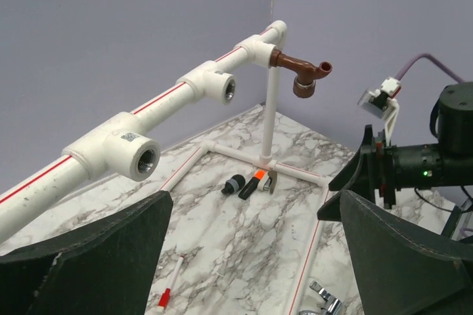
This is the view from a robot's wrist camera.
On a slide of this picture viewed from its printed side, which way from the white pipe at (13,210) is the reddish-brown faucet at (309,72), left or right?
right
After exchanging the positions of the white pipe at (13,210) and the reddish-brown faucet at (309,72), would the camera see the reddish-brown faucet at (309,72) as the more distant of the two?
no
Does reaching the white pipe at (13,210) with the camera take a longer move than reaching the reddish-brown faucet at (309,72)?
no
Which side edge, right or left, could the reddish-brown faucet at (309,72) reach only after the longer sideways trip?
left
